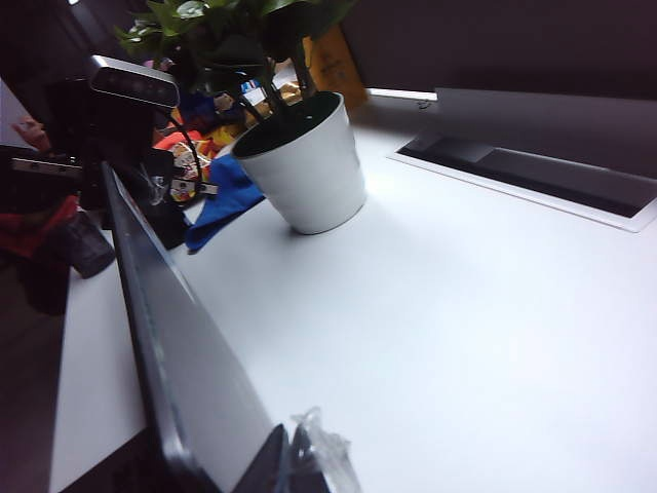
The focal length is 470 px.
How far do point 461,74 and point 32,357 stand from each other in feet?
7.98

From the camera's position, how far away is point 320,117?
0.58m

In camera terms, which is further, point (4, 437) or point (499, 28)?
point (4, 437)

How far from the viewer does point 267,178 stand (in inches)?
22.17

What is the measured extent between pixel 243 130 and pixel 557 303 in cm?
83.1

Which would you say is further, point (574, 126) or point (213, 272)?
point (213, 272)

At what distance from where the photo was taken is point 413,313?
426 mm

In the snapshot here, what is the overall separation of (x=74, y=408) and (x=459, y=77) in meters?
0.67

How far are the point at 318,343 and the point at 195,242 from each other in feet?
1.25

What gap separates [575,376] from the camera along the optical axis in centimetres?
31.6

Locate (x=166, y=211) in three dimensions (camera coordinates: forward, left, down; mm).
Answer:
(749, 268, -54)

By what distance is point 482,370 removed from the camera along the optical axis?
350 millimetres

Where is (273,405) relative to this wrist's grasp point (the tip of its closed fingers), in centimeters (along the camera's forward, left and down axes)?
(31.2, 4.4, 10.2)

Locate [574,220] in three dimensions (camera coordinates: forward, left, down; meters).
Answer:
(0.437, -0.224, -0.023)

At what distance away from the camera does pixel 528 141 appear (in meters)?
0.58

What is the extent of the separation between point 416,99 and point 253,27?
455mm

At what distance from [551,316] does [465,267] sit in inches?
3.97

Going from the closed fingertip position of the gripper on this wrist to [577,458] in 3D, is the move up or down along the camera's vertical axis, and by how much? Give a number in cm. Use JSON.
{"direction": "down", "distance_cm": 8.8}

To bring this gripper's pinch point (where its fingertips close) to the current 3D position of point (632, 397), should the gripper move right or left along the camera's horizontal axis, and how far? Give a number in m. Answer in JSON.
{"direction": "right", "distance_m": 0.193}

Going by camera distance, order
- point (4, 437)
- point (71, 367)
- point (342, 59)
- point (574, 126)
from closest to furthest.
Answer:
1. point (574, 126)
2. point (71, 367)
3. point (342, 59)
4. point (4, 437)

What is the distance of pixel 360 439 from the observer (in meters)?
0.35

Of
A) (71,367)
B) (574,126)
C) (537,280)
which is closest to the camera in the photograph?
(537,280)

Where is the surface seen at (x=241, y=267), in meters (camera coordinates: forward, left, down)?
(0.630, 0.125, 0.030)

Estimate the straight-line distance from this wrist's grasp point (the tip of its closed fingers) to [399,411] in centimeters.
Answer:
27.6

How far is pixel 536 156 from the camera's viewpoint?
1.795 ft

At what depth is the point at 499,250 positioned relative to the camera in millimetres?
447

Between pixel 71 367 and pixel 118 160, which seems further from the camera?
pixel 71 367
